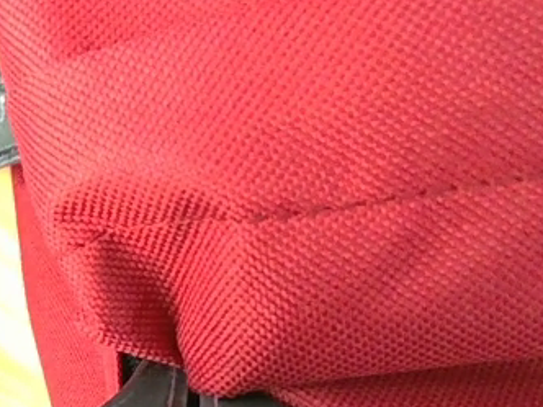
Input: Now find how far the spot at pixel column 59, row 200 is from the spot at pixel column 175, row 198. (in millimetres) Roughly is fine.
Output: Roughly 17 millimeters in a straight line.
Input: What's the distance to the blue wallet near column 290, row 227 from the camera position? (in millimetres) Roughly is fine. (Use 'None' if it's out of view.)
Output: None
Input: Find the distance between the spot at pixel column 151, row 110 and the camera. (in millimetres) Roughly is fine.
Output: The camera is 92 millimeters from the spot at pixel column 151, row 110.
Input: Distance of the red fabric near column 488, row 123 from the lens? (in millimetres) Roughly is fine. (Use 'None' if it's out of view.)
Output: Estimated at 90 millimeters.
